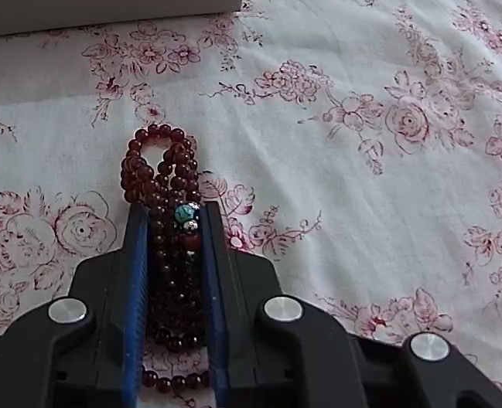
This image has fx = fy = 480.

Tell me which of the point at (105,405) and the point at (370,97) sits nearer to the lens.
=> The point at (105,405).
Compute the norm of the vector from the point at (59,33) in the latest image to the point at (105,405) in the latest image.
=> 14.2cm.
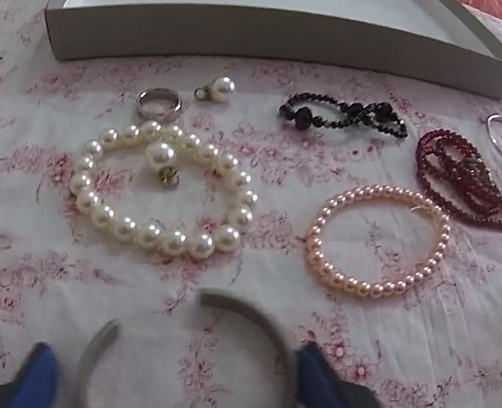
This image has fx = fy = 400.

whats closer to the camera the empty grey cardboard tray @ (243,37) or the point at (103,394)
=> The point at (103,394).
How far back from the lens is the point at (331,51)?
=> 22.1cm.
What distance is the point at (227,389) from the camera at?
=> 11.2cm.
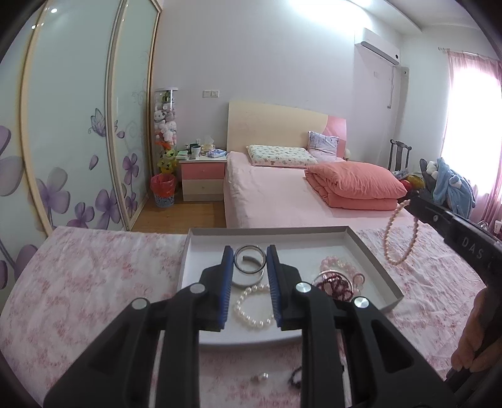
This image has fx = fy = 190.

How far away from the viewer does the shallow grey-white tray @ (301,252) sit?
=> 34.6cm.
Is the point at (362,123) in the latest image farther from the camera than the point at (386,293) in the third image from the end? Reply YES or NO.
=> YES.
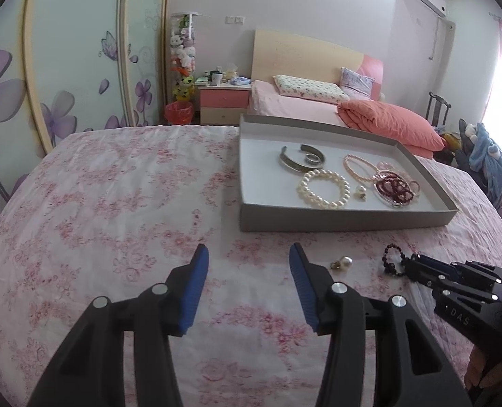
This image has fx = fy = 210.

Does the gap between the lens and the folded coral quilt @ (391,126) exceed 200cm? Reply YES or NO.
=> NO.
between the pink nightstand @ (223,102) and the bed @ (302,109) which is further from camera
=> The pink nightstand.
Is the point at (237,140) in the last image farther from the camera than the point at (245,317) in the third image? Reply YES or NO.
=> YES.
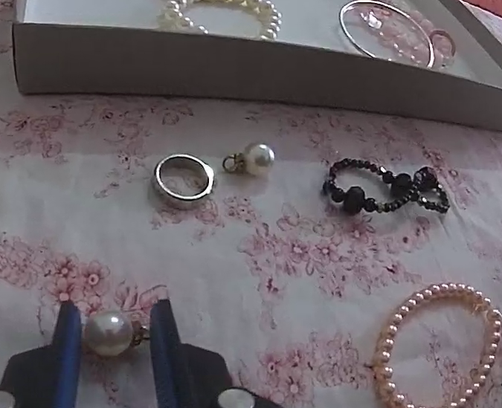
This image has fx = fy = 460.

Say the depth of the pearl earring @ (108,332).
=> 11.5cm.
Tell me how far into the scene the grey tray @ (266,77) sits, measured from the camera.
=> 19.4cm.
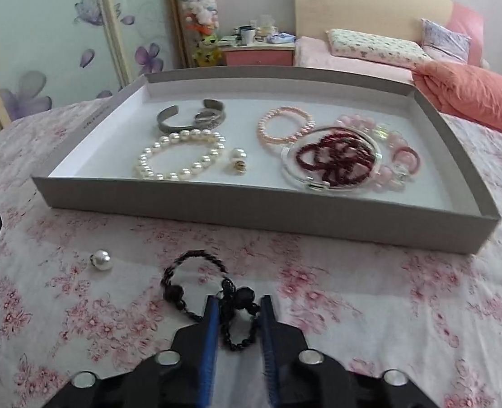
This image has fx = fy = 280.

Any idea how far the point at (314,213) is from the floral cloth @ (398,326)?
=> 7.3cm.
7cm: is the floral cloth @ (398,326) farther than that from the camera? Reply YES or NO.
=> YES.
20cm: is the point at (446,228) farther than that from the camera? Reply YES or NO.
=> NO.
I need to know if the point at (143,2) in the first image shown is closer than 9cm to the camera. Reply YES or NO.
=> NO.
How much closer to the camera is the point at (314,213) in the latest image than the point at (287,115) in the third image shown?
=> 183.5cm.
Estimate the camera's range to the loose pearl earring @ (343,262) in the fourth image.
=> 16.7cm.
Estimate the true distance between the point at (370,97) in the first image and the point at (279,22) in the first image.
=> 4.7cm.
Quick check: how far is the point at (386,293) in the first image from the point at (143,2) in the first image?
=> 12.7cm.
